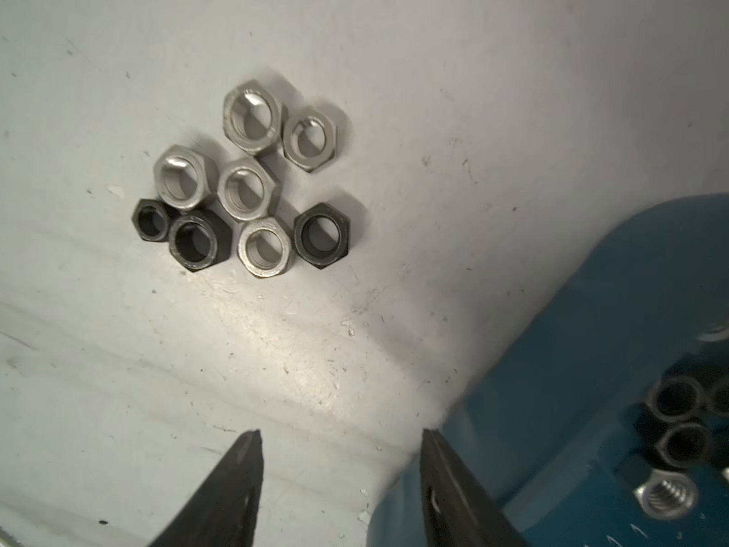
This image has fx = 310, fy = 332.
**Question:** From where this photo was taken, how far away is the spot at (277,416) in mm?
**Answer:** 156 mm

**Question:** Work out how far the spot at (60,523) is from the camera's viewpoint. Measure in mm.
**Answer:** 176 mm

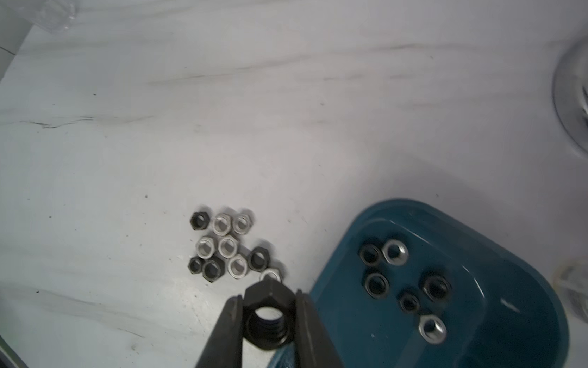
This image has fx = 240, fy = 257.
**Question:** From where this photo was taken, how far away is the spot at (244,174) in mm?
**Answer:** 293 mm

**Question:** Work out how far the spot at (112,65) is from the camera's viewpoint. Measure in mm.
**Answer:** 333 mm

